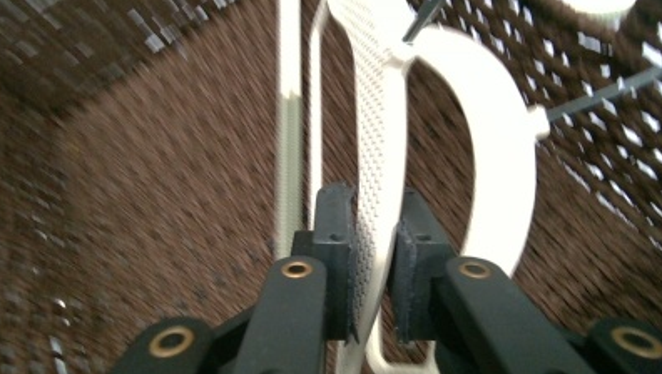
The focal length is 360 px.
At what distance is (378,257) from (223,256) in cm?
14.1

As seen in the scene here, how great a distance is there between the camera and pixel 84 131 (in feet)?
0.853

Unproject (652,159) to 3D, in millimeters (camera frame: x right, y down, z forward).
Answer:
(128, -11, 144)

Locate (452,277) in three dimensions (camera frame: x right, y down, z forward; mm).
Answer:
(23, 18, 70)

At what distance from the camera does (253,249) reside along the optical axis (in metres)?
0.204

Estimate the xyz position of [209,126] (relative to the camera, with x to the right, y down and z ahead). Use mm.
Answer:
(-80, -40, 240)

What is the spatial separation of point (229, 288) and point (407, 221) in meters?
0.143

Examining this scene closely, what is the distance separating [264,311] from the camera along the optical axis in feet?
0.199

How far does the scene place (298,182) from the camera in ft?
0.709

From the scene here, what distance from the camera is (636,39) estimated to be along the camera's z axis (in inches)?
4.84

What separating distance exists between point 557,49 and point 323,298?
152mm

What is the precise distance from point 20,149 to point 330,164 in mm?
189

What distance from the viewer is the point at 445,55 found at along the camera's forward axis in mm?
84

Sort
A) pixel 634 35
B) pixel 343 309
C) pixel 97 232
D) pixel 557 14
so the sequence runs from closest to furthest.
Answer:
pixel 343 309 < pixel 634 35 < pixel 557 14 < pixel 97 232

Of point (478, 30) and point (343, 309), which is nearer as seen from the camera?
point (343, 309)

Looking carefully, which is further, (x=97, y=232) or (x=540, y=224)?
(x=97, y=232)

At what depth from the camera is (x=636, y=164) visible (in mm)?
153

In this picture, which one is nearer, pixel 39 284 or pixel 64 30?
pixel 39 284

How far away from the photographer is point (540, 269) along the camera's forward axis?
0.170 meters

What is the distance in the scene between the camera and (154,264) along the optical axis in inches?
8.39

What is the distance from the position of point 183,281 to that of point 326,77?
0.152 meters

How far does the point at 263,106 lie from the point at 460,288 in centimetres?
19.7

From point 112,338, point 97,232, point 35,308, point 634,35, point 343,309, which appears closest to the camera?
point 343,309
